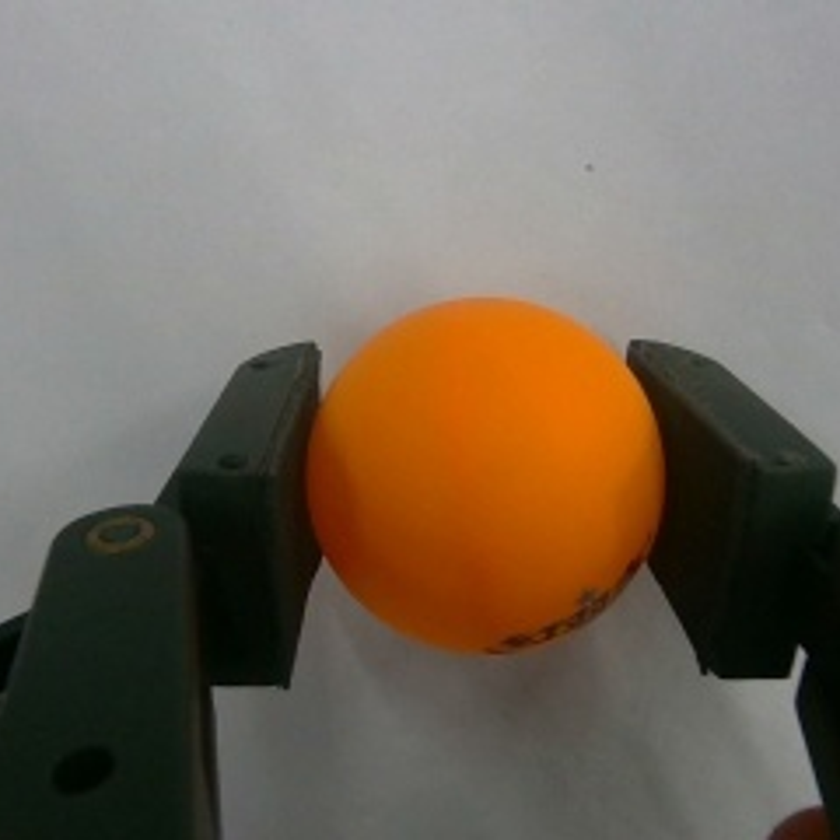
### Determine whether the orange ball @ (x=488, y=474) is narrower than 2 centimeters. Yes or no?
no

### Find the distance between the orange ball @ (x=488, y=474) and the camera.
about 75 millimeters

